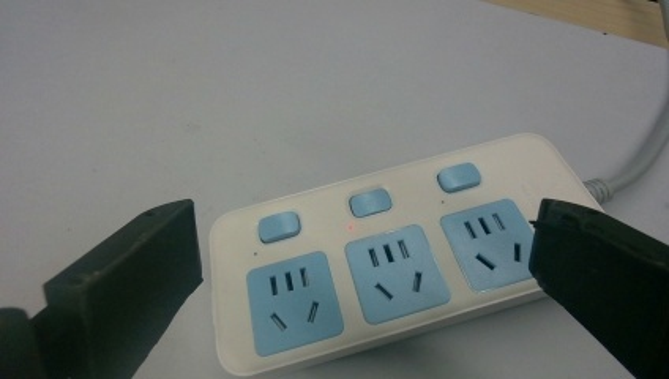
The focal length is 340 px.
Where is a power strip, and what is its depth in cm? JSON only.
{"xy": [379, 256], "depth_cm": 14.0}
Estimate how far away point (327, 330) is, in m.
0.127
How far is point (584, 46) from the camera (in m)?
0.234
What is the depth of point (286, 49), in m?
0.265
